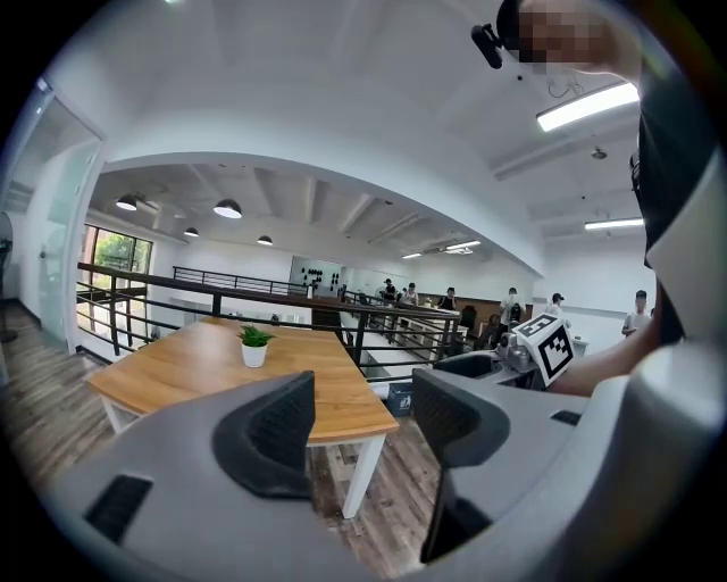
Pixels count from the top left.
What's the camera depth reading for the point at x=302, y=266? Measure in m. about 6.28 m
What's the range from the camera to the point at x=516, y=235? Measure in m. about 2.46 m
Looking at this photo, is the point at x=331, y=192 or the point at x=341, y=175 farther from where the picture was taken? the point at x=331, y=192
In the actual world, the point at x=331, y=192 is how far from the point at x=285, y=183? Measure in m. about 1.23 m
